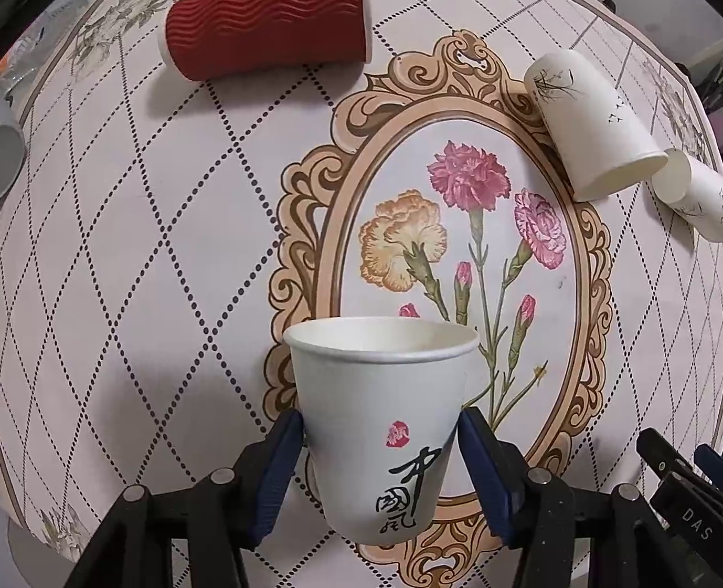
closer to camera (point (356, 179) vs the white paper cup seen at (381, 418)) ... The white paper cup seen at (381, 418)
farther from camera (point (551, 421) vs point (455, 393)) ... Point (551, 421)
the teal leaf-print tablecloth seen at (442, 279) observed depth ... Not visible
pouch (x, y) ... Not in the image
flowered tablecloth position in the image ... (166, 297)
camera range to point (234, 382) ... 14.8cm
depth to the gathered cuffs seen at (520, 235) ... Not in frame
